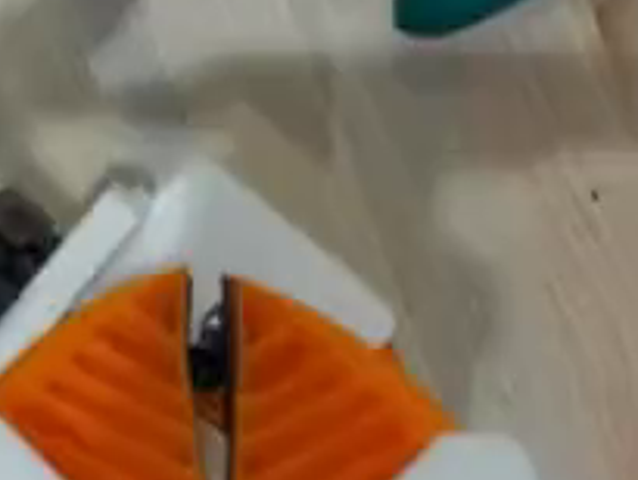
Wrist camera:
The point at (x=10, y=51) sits 38.7 cm from the camera.
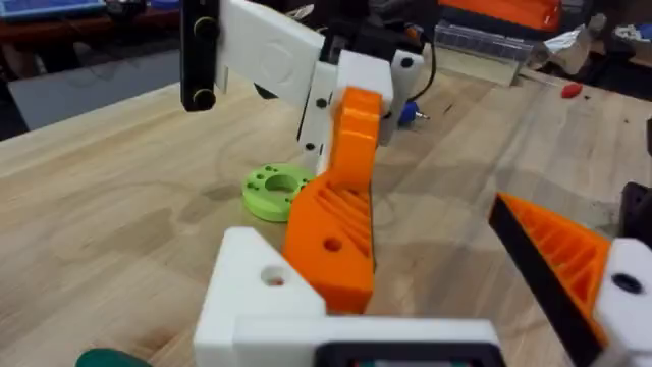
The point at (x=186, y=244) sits 37.7 cm from the camera.
